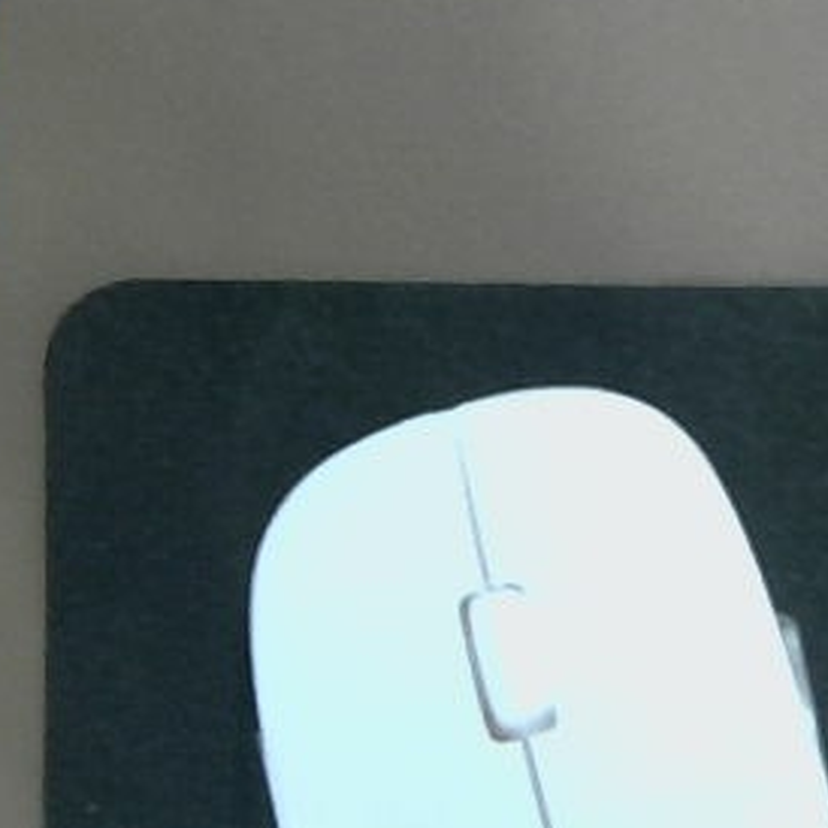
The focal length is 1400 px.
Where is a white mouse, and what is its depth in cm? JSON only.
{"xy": [542, 753], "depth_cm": 14.0}
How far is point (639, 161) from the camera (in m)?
0.167
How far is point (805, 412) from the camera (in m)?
0.167
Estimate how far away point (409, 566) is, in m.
0.146
